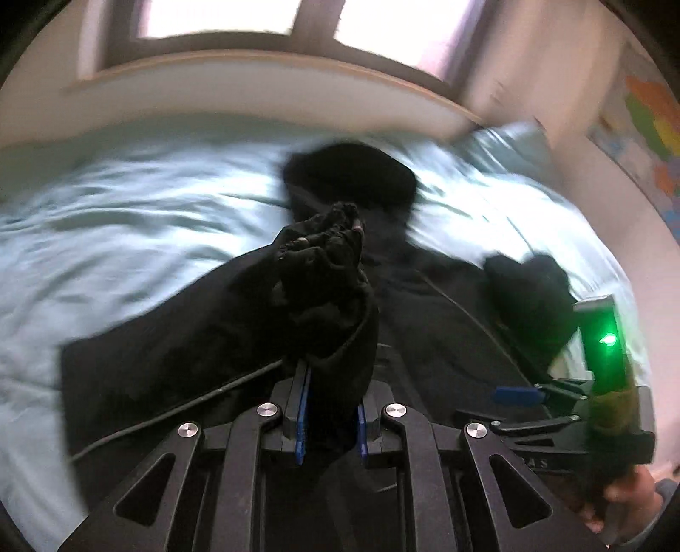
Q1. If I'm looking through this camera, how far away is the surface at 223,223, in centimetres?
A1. 33.7 centimetres

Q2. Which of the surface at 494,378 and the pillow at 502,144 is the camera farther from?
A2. The pillow at 502,144

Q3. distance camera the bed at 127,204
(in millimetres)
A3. 292 millimetres

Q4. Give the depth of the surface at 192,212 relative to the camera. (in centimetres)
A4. 32.6 centimetres

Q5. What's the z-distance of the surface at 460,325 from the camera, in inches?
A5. 13.2 inches

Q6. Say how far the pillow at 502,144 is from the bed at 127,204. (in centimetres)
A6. 99.7 centimetres

